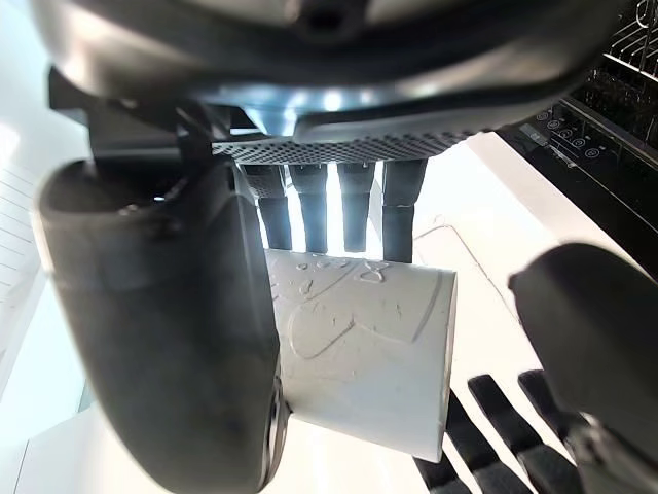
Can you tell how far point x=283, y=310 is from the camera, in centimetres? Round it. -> 11 centimetres
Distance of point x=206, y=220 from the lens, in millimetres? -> 50 millimetres
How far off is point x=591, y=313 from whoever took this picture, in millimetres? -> 50 millimetres
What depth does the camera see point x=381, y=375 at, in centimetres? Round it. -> 9 centimetres
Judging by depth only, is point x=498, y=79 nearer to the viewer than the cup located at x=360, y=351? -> Yep
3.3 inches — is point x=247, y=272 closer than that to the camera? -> Yep
